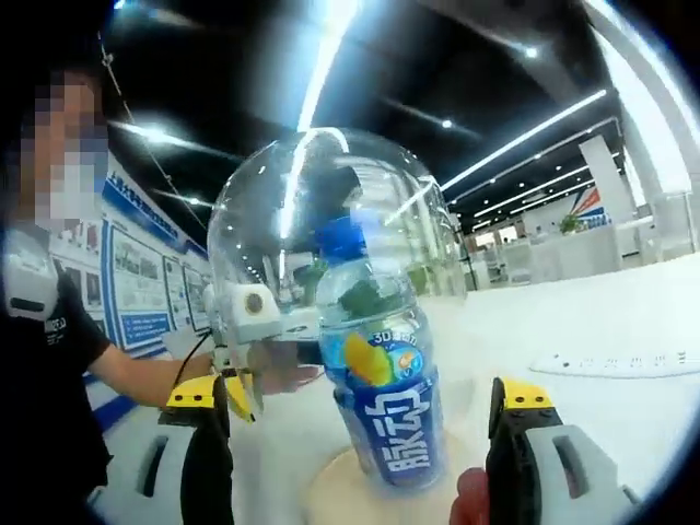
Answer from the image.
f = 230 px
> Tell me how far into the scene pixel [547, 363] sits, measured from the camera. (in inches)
9.4 in
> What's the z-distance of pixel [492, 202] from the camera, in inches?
177.4 in
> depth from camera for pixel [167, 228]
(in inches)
100.0 in
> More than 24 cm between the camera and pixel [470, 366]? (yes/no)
yes
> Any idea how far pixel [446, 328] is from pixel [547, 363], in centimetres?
40.0 cm
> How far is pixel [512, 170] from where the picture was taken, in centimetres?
349.4 cm
